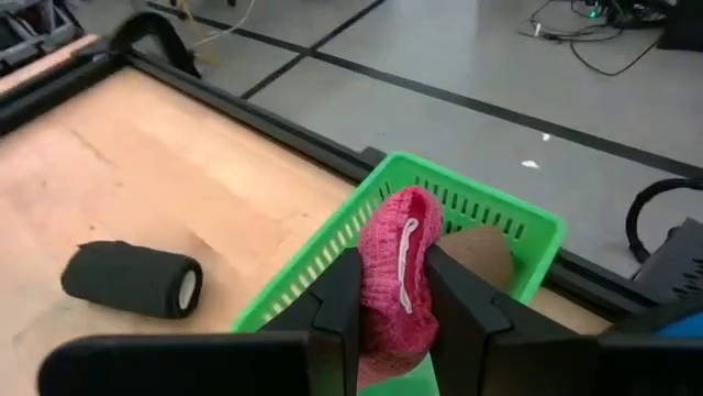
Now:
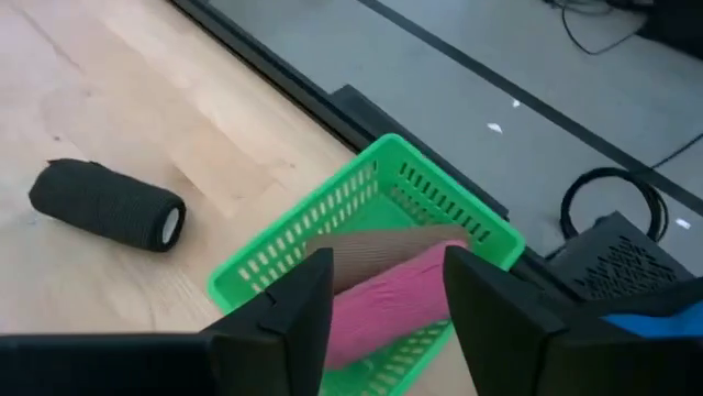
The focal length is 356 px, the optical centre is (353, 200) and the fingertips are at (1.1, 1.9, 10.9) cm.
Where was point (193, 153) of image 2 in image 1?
[211, 220]
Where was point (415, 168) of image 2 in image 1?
[429, 179]
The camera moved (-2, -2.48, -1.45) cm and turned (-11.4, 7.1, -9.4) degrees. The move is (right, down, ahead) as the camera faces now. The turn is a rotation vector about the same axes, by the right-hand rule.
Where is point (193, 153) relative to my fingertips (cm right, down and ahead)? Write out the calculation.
Same point in image 1: (211, 220)
Lens distortion: small
With the camera's turn undone = (211, 220) rotated by (11.4, -7.1, 9.4) degrees = (159, 119)
Shift in x = 159 - 193 = -34 px
Pixels from centre = 159 - 353 = -194 px
Depth = (focal length * move right - pixels from centre * move ahead) / shift = (356 * (-2) - (-194) * (-1.45)) / (-34) = (-712 - 281.3) / (-34) = -993.3 / (-34) = 29.2 cm
Right of the camera = (x - centre x) * depth / focal length = (193 - 353) * 29.2 / 356 = -13.1 cm
Down from the camera = (y - centre y) * depth / focal length = (153 - 200) * 29.2 / 356 = -3.9 cm
From the fingertips = (right, down, depth) - fingertips = (-13.1, -3.9, 29.2) - (1.1, 1.9, 10.9) = (-14.2, -5.8, 18.3) cm
Between the fingers? no
